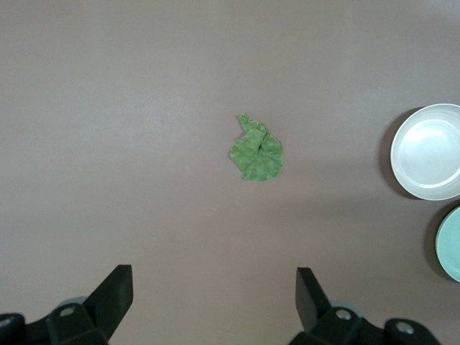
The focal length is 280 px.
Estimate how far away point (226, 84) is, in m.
0.578
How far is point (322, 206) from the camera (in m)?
0.606
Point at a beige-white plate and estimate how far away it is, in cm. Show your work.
Pixel: (429, 150)
Opposite edges: (425, 107), (425, 199)
Apparent size = 199 - 107 = 92 px
Real size ≈ 18.9 cm
Depth = focal length × real size / apparent size = 280 × 18.9 / 92 = 57.5 cm
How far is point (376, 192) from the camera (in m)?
0.599
